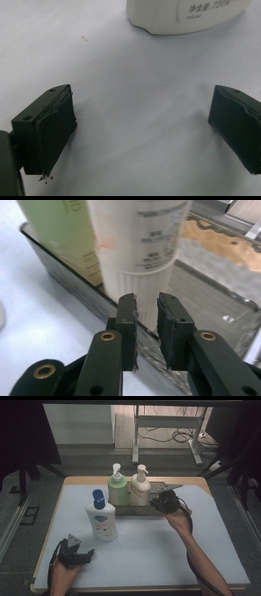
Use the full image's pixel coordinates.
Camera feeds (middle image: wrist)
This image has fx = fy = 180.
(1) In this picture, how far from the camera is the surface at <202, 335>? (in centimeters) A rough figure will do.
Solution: 7 cm
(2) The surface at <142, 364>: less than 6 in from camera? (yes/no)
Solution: no
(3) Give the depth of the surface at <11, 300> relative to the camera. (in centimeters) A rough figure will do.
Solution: 24 cm
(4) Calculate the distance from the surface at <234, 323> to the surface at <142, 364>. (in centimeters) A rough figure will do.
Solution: 12 cm
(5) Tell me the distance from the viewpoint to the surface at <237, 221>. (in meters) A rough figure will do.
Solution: 1.35 m
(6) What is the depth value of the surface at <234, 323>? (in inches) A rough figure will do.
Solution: 8 in
